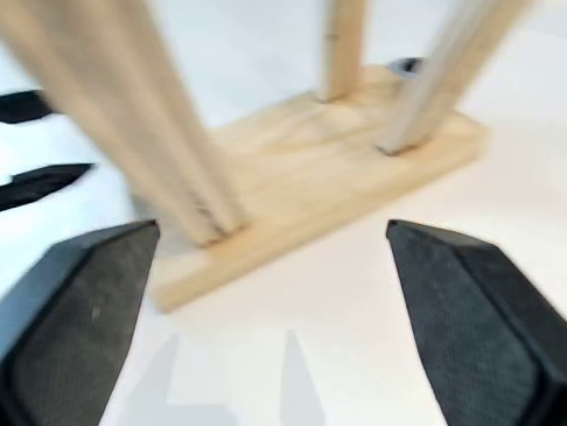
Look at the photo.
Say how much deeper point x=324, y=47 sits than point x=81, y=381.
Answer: It's 8.0 inches farther away.
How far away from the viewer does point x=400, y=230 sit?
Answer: The depth is 3.7 inches.
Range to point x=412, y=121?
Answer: 8.6 inches.
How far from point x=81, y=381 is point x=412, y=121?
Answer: Roughly 8.3 inches.
